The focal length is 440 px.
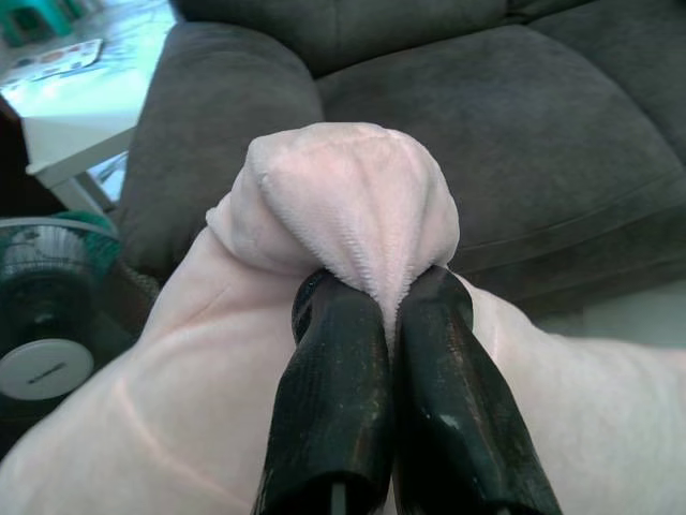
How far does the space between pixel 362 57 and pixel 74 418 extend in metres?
0.88

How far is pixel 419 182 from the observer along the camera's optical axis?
9.3cm

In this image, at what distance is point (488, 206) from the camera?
583mm

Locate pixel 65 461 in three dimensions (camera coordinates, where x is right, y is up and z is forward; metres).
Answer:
(-0.087, -0.065, 0.134)

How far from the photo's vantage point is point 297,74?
79.8 cm

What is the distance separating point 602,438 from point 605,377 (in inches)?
0.99

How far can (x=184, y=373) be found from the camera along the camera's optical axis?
0.13 meters

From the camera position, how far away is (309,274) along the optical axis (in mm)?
99

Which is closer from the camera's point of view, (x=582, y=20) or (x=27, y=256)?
(x=27, y=256)

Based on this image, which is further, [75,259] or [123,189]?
[75,259]

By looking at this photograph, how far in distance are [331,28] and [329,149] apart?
2.838 ft

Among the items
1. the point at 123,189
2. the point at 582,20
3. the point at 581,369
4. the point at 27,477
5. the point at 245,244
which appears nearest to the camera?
the point at 245,244

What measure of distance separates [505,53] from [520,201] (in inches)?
14.83

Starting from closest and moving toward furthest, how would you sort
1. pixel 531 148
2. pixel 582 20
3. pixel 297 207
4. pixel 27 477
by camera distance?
1. pixel 297 207
2. pixel 27 477
3. pixel 531 148
4. pixel 582 20

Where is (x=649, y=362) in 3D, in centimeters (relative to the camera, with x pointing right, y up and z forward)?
(13.5, -4.9, 19.1)

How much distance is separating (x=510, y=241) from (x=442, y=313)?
56.3 centimetres

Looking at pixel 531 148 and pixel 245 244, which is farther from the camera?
pixel 531 148

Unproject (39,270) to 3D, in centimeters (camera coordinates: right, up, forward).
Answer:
(-42.9, -2.5, 60.2)

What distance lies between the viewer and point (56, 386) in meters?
0.55

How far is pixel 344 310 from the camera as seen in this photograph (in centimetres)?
7.1

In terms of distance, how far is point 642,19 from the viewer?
81.2 cm

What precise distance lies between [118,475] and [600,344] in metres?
0.20

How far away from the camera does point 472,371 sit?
0.203 ft
